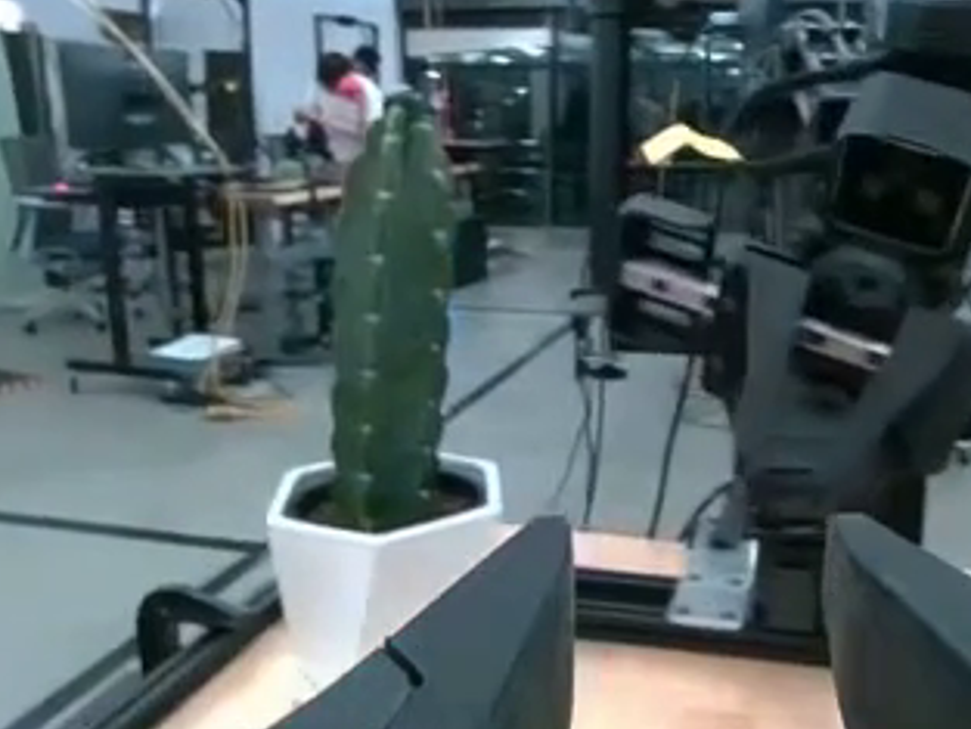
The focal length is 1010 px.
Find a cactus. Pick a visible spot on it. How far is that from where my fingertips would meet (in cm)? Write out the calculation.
Where the fingertips would meet: pixel (690, 549), depth ≈ 11.0 cm
Cactus: pixel (392, 228), depth ≈ 55.4 cm
Forward = object depth − fingertip depth = 55.4 − 11.0 = 44.4 cm
Right of the fingertips ≈ -12.3 cm
Down from the fingertips ≈ -10.0 cm
Distance = √(forward² + right² + down²) = √(44.4² + (-12.3)² + (-10.0)²) = 47.1 cm
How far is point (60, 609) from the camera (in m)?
2.742
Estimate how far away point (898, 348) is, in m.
0.326
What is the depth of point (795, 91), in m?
0.378
